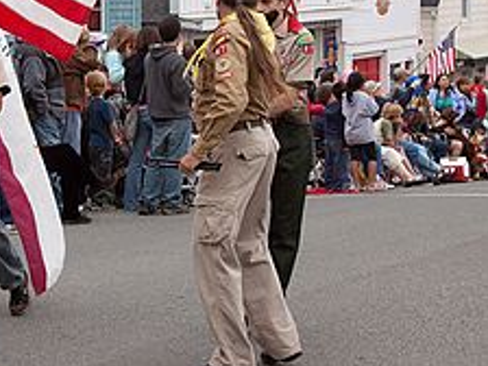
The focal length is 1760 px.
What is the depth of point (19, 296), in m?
9.547
